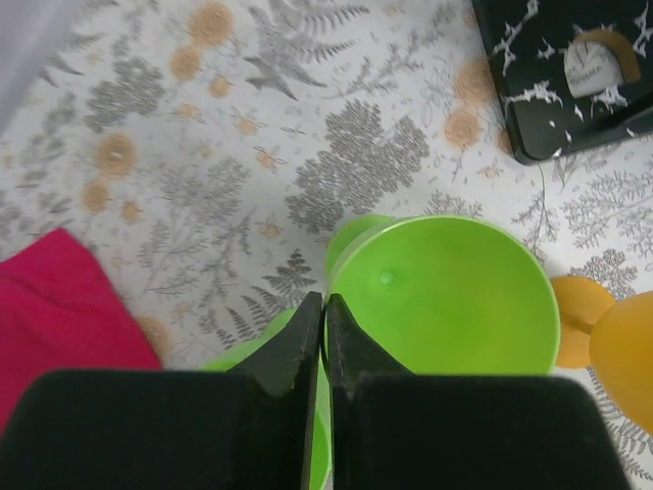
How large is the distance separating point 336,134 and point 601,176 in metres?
0.217

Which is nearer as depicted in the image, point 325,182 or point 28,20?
point 325,182

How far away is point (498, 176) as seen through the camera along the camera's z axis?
1.062ft

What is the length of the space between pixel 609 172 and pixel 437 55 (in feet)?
0.551

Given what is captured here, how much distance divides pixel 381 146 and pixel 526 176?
12.1cm

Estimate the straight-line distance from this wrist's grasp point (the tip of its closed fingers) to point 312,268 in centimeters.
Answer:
19.4

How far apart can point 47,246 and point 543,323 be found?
1.292 ft

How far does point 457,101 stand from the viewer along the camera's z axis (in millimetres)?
326

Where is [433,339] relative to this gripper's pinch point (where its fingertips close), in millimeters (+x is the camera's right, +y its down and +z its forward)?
(52, 23, 35)

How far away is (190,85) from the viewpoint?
0.353 meters

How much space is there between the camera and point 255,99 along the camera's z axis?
1.137 ft

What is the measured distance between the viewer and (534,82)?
30.1 centimetres

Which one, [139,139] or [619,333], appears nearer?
[619,333]

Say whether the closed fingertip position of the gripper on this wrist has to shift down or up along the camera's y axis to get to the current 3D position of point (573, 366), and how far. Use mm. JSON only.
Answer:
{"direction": "down", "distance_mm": 74}

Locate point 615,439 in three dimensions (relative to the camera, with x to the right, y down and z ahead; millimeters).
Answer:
(231, 152, 316)

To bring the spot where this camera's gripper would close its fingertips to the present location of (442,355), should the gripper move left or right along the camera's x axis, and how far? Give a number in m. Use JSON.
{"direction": "right", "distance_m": 0.055}

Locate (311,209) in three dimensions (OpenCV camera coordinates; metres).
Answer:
(-0.015, -0.035, 0.342)

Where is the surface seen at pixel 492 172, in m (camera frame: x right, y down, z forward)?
(0.134, -0.065, 0.324)

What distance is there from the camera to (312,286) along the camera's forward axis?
1.127 ft

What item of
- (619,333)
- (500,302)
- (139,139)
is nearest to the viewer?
(500,302)

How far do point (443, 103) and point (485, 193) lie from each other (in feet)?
0.270

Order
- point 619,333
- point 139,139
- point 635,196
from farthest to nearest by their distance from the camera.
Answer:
1. point 139,139
2. point 635,196
3. point 619,333

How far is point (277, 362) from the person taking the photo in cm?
8.1

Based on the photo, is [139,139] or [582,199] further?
[139,139]

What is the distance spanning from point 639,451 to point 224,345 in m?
0.352

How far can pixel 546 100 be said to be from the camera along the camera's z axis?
0.300 meters

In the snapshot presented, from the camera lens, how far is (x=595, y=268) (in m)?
0.316
